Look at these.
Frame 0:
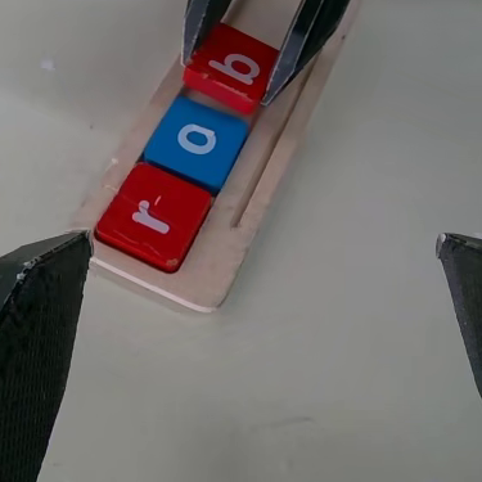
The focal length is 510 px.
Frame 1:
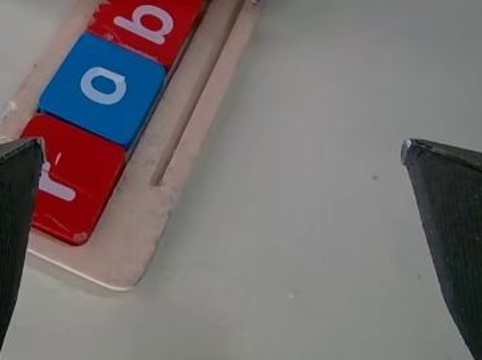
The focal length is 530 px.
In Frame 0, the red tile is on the left.
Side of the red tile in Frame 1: left.
